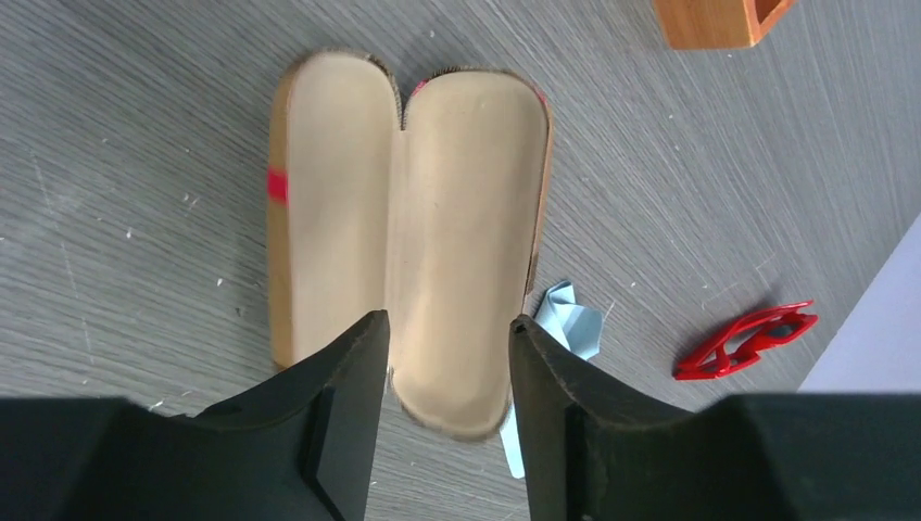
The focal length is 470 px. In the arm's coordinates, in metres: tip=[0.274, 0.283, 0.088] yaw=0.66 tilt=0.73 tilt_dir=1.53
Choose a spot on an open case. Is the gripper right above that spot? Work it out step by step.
Open case: at (456, 195)
Going straight down, the gripper lands at: (374, 266)
Error right in the picture ≈ 0.032 m
Error up in the picture ≈ 0.030 m
Picture right, in the arm's axes = (cos(yaw), sin(yaw)) = (cos(0.66), sin(0.66)) = (0.790, 0.613)
Picture up, in the arm's axes = (-sin(yaw), cos(yaw)) = (-0.613, 0.790)
Move = error right × picture right + error up × picture up = 0.032 × (0.790, 0.613) + 0.030 × (-0.613, 0.790) = (0.007, 0.043) m
Target = tip + move = (0.274, 0.283) + (0.007, 0.043) = (0.281, 0.326) m
Distance to move = √(0.007² + 0.043²) = 0.044 m
Lined up (within 0.02 m)? 0.044 ≥ 0.02, so no
